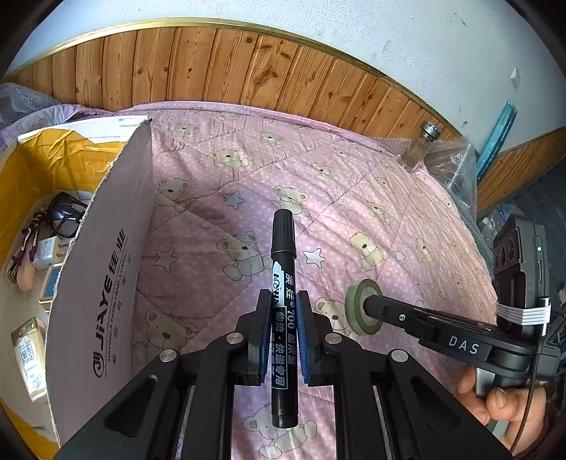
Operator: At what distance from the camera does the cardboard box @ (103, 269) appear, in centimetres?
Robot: 10.0 cm
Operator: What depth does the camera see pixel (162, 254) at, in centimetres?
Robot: 20.8 cm
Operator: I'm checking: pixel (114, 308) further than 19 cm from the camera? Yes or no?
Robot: No
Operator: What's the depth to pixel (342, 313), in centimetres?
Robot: 23.3 cm
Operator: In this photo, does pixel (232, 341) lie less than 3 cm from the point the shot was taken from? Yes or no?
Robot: No
